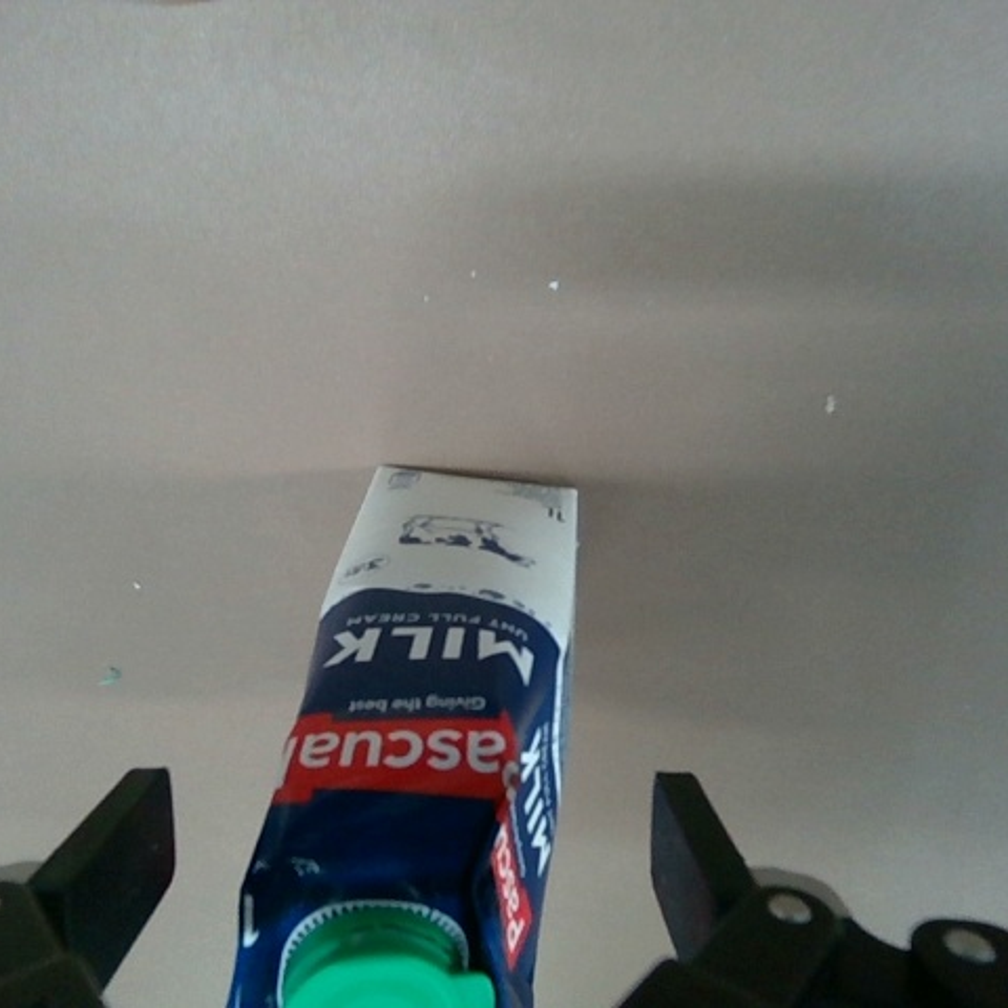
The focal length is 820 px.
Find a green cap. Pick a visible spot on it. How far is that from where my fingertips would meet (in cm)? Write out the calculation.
Where the fingertips would meet: at (413, 820), depth: about 16.4 cm
Green cap: at (370, 956), depth: about 12.9 cm
Forward = object depth - fingertip depth = 12.9 - 16.4 = -3.5 cm
Right of the fingertips: about -0.5 cm
Down from the fingertips: about 0.8 cm
Total distance = sqrt(forward^2 + right^2 + down^2) = sqrt((-3.5)^2 + (-0.5)^2 + 0.8^2) = 3.6 cm
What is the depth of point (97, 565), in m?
0.33
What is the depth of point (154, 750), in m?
0.37
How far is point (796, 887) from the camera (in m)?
0.11
